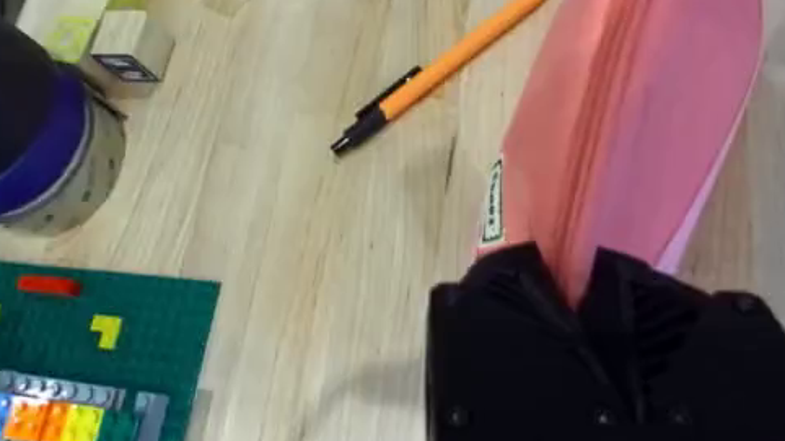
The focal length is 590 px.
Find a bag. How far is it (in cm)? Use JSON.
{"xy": [626, 119], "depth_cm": 18.4}
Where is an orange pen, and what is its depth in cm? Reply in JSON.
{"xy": [421, 80], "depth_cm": 30.6}
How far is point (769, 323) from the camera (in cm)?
15.3
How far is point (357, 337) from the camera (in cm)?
27.9
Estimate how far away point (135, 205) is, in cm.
33.3
